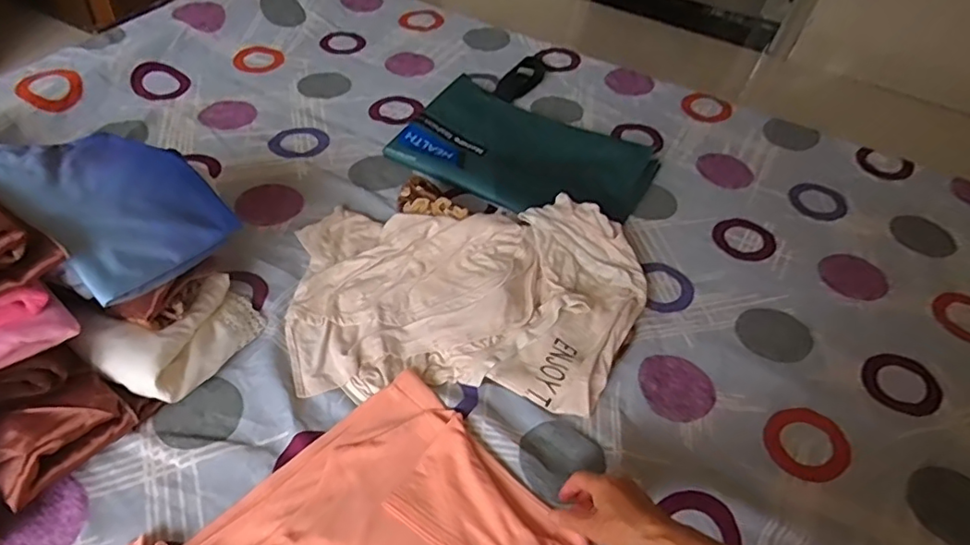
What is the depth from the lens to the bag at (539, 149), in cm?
91.0
